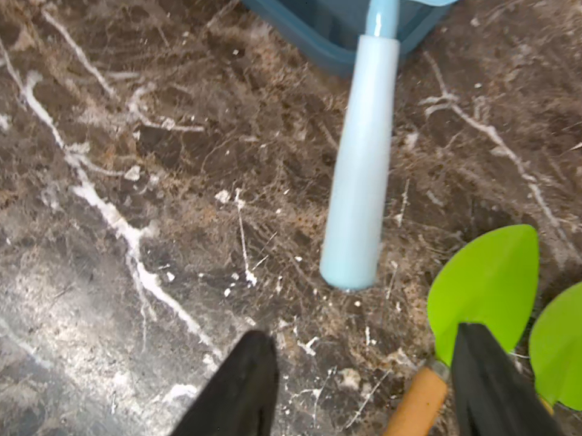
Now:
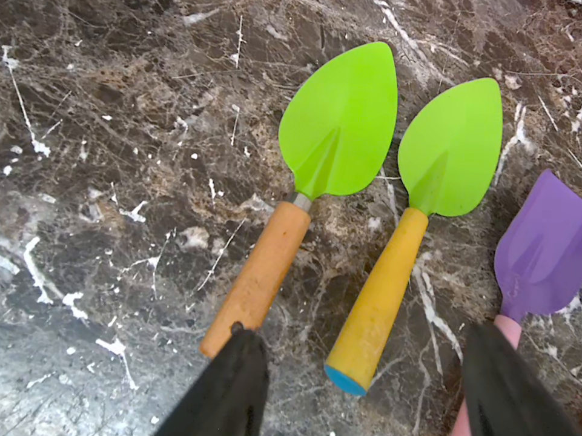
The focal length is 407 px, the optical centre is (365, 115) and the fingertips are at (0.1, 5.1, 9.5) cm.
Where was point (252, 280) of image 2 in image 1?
out of view
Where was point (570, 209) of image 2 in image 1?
out of view
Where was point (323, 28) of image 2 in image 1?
[474, 197]
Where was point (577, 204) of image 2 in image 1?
out of view
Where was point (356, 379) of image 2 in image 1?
out of view
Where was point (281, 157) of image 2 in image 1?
[426, 317]
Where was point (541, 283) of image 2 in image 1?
out of view
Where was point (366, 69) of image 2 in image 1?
[511, 249]
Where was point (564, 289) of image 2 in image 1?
out of view
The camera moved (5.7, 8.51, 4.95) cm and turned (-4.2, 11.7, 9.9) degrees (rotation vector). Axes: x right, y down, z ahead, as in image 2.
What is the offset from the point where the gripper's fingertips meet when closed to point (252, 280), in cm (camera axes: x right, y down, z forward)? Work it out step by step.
In image 1: out of view, so can't triangulate
Estimated depth ≈ 21.1 cm
Right of the camera ≈ -5.9 cm
Down from the camera ≈ 8.0 cm
From the fingertips = (right, down, depth) - fingertips = (-5.9, 8.0, 21.1) - (0.1, 5.1, 9.5) = (-6.0, 2.9, 11.6) cm
Between the fingers? no
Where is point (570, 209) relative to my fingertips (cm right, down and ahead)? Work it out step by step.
In image 1: out of view, so can't triangulate
Estimated depth ≈ 29.7 cm
Right of the camera ≈ 14.9 cm
Down from the camera ≈ 6.5 cm
From the fingertips = (right, down, depth) - fingertips = (14.9, 6.5, 29.7) - (0.1, 5.1, 9.5) = (14.8, 1.4, 20.2) cm
Between the fingers? no
